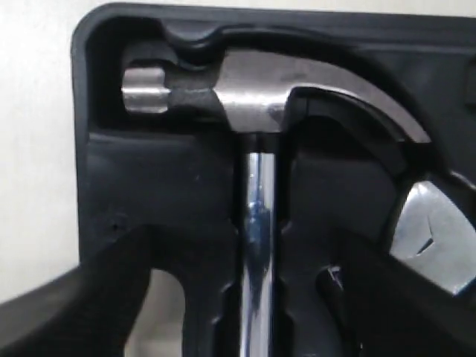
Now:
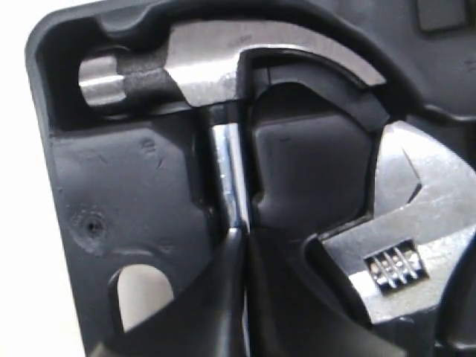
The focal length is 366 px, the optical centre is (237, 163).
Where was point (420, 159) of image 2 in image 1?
[437, 217]
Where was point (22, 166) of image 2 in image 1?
[35, 144]
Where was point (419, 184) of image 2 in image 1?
[431, 239]
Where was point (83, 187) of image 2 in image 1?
[113, 188]
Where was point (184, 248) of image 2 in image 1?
[205, 262]
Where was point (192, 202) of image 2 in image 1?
[222, 220]
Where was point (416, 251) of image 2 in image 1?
hidden
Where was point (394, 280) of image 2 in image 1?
hidden
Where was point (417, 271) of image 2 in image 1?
hidden
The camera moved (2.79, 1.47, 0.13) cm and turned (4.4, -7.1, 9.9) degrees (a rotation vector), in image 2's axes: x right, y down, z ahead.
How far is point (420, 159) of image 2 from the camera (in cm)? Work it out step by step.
Match in image 1: (437, 217)
Lens distortion: small
Corrected for the turn = (437, 217) rotated by (-4.4, 7.1, -9.9) degrees = (513, 209)
Disparity in x = 513 - 420 = 93 px
Pixels from centre = 513 - 237 = 276 px
Depth = (focal length × move right - pixels from centre × move ahead) / disparity = (366 × 2.79 - 276 × 0.13) / 93 = (1021.14 - 35.88) / 93 = 985.26 / 93 = 10.6 cm
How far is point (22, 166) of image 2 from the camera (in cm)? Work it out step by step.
Match in image 1: (35, 144)
Lens distortion: small
Corrected for the turn = (35, 144) rotated by (-4.4, 7.1, -9.9) degrees = (92, 202)
Disparity in x = 92 - 22 = 70 px
Pixels from centre = 92 - 237 = -145 px
Depth = (focal length × move right - pixels from centre × move ahead) / disparity = (366 × 2.79 - (-145) × 0.13) / 70 = (1021.14 - (-18.85)) / 70 = 1039.99 / 70 = 14.9 cm
